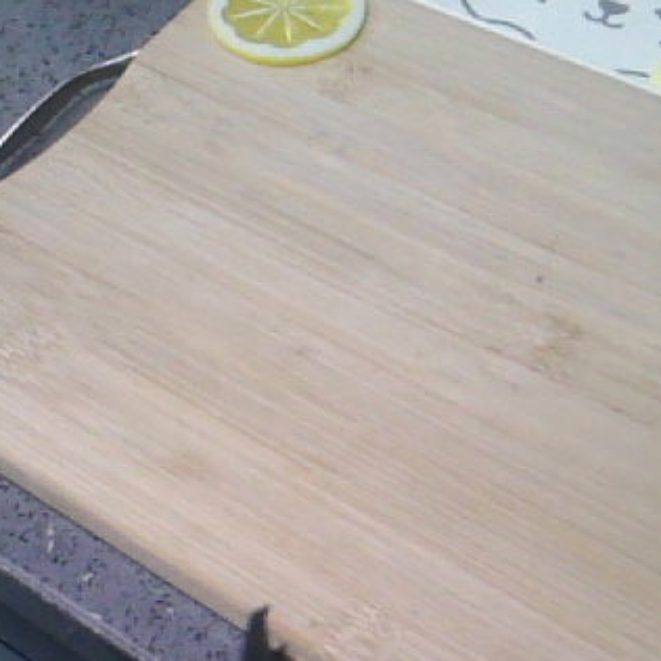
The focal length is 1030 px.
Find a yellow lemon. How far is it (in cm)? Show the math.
Pixel: (268, 21)
Edges: (210, 23), (362, 23)
Apparent span = 362 - 210 = 152 px
True span: about 5.6 cm
Depth = focal length * true span / apparent span = 1030 * 5.6 / 152 = 37.9 cm
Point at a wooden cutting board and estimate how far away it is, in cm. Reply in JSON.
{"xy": [440, 346], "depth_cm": 30.9}
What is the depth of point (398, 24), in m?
0.384
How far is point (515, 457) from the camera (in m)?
0.288
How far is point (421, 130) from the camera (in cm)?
35.6
